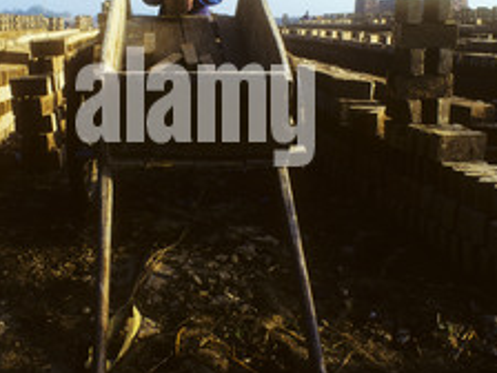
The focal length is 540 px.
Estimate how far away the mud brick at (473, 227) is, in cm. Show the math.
Endpoints: (471, 208), (471, 243)
Physical span ≈ 28.6 cm
Span in pixels = 243 - 208 = 35 px
Depth = focal length × physical span / span in pixels = 540 × 28.6 / 35 = 441.3 cm
